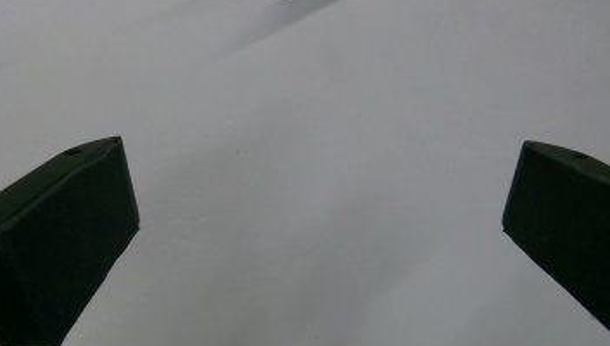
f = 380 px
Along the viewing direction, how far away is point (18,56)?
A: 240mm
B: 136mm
A
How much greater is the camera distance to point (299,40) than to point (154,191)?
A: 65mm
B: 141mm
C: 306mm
A
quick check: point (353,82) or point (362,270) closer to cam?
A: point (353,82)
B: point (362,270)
B
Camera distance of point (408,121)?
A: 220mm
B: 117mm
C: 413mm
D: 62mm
A
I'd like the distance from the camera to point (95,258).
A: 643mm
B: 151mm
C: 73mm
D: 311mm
C
